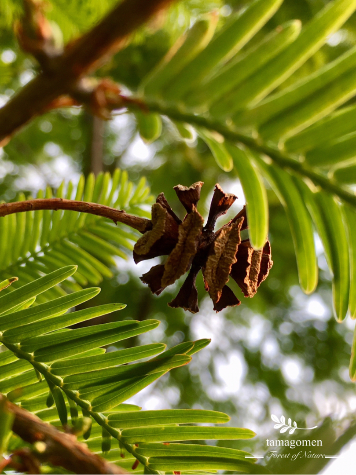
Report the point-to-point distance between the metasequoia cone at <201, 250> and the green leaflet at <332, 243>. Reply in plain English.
It comes to 2.4 cm.
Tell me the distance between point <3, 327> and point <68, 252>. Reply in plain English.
Around 3.9 cm, point to point.
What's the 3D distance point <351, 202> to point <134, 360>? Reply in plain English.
Approximately 4.2 cm.
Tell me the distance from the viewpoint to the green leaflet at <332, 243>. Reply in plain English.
Roughly 8.3 cm.
